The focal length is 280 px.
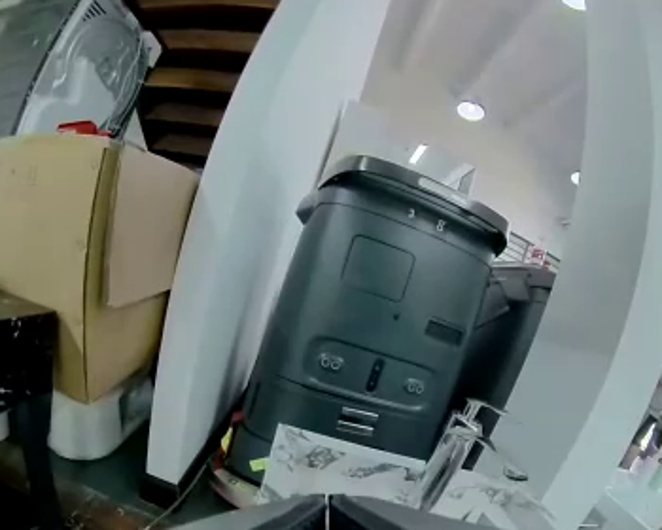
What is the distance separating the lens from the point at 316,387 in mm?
649

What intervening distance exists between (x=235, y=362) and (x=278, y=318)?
0.37 m

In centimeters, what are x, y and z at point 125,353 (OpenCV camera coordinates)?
(-42.2, 15.5, 49.0)

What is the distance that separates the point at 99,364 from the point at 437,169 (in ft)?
18.43

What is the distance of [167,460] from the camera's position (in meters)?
0.55

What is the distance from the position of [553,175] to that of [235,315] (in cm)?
628.8

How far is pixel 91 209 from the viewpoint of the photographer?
36.8cm

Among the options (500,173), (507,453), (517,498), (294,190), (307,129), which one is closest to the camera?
(517,498)

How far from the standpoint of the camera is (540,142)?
482.3cm

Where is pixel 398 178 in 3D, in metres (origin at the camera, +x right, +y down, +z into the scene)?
(0.147, -0.195, 0.651)

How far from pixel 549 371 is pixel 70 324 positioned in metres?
0.96

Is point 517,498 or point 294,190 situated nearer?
point 517,498

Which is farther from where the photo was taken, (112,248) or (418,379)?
(418,379)

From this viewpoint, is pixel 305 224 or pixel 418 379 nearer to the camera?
pixel 418 379

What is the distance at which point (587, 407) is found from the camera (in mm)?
384

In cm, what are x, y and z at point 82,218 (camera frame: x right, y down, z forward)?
(-37.0, -9.5, 36.7)

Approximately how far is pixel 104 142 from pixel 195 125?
2061 mm

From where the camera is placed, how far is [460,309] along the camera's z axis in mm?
708

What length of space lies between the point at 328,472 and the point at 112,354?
0.46 meters

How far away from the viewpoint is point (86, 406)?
0.61 m

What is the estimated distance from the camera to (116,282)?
1.325ft

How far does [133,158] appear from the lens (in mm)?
393

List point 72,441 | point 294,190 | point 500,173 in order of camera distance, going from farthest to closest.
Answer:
point 500,173, point 294,190, point 72,441
